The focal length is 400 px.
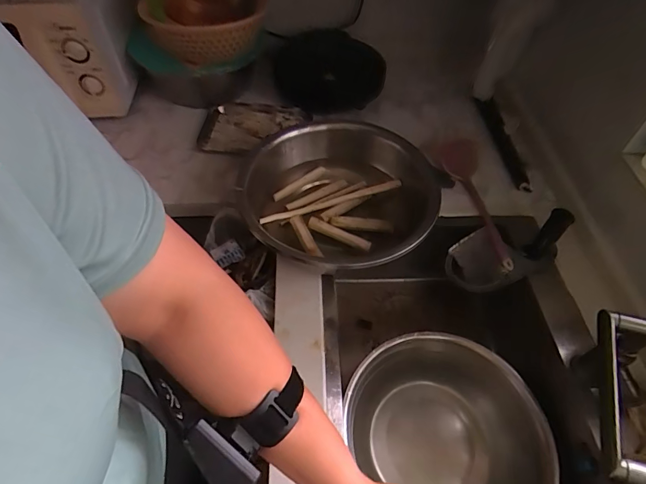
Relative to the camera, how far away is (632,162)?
0.67m

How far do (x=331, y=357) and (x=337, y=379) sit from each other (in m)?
0.04

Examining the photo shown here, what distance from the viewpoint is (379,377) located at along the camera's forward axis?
2.400 ft

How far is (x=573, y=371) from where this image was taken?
24.60 inches

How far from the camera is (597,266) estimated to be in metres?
0.83

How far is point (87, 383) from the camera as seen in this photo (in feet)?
0.67

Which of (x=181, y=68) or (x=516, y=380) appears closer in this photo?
(x=516, y=380)

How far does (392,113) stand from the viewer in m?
0.96

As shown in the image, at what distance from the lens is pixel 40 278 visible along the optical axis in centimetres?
18.3

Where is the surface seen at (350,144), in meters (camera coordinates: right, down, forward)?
(0.055, -0.192, 0.778)

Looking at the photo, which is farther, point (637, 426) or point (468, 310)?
point (468, 310)

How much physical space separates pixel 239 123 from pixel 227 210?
10.30 inches

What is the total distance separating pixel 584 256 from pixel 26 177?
3.138 ft

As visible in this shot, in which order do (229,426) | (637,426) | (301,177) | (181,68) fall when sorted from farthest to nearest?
(181,68) > (301,177) > (637,426) > (229,426)

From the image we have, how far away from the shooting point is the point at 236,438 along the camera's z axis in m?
0.33

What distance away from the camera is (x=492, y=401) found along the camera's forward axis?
0.67 metres

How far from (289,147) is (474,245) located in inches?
15.74

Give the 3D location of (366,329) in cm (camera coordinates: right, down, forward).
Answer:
(9.3, 18.7, 84.5)

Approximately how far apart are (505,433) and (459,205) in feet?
1.36

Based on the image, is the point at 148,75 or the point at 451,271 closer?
the point at 451,271

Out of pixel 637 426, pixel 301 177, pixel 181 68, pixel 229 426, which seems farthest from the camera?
pixel 181 68

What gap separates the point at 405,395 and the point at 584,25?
0.85 meters

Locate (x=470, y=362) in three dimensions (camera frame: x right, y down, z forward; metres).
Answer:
(0.258, 0.212, 0.695)
